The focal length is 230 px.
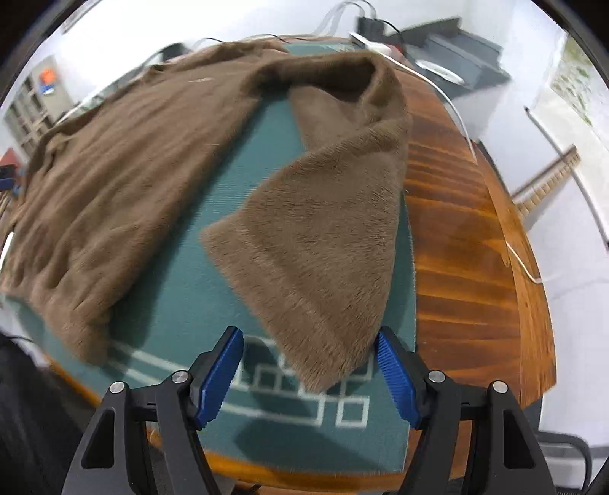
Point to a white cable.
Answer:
(457, 114)

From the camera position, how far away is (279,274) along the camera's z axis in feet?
0.40

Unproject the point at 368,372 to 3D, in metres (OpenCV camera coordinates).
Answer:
(0.031, 0.054, 0.112)

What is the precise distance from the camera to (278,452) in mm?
94

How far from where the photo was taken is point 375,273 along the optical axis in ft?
0.39

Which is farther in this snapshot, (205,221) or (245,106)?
(245,106)

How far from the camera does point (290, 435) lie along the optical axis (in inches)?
3.88

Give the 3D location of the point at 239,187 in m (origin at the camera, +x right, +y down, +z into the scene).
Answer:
(-0.052, -0.061, 0.163)

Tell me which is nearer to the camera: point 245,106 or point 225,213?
point 225,213

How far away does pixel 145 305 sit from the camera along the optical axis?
0.13 meters

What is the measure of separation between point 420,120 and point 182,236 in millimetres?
284

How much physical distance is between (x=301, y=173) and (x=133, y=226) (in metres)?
0.13

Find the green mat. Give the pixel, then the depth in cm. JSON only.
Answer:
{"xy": [183, 289], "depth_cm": 13.1}

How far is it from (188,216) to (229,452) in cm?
15.7

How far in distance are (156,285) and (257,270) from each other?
0.08 metres

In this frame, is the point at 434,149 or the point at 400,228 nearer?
the point at 400,228

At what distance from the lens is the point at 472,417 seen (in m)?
0.06

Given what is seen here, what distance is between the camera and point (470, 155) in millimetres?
194

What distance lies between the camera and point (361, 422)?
101 mm
